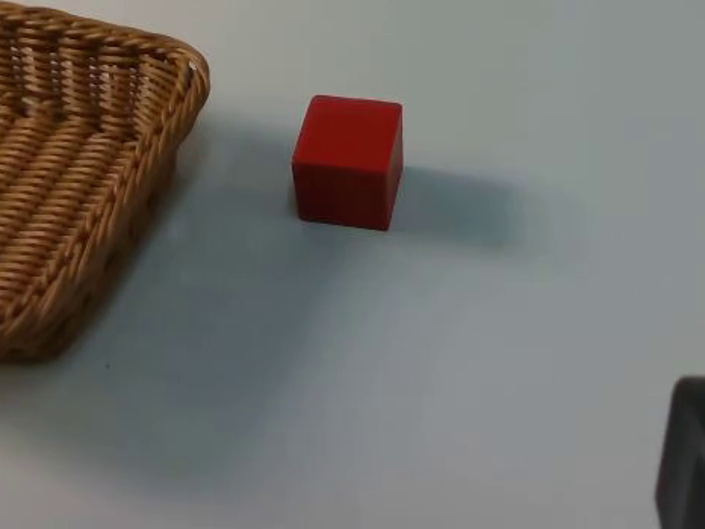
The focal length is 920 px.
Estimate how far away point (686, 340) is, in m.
0.449
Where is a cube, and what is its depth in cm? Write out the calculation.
Location: (345, 160)
Endpoints: (341, 225), (353, 99)
Size in the image = √((353 − 341)² + (225 − 99)²) = 127 px
True size ≈ 6.8 cm
Distance from the camera = focal length × true size / size in the image = 920 × 6.8 / 127 = 49.3 cm
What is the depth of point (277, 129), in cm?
54.6
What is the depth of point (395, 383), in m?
0.436
